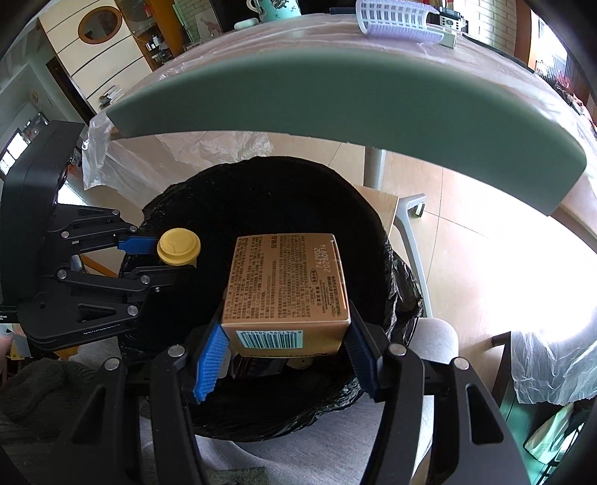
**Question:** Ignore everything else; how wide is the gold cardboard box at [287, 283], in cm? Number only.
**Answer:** 5.6

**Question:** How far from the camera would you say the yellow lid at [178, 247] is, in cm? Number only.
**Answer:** 16.1

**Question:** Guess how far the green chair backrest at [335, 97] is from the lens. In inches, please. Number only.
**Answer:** 2.6

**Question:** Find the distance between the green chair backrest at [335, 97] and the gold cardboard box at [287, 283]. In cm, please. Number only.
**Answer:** 8.0

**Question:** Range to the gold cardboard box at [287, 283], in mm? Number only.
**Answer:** 105

